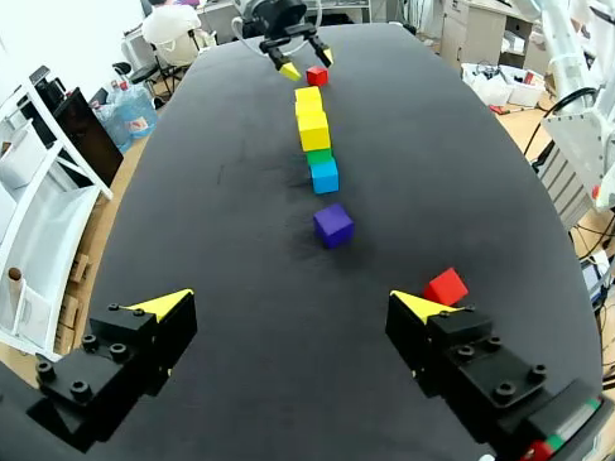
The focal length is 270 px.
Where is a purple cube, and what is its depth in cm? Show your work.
Pixel: (334, 225)
Endpoints: (324, 209), (341, 243)
Apparent span = sqrt((341 - 324)^2 + (243 - 209)^2) = 38 px
Actual span ≈ 4.0 cm
Depth = focal length * actual span / apparent span = 270 * 4.0 / 38 = 28.4 cm
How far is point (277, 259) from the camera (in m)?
0.284
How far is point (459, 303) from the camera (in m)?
0.215
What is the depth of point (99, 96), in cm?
176.5
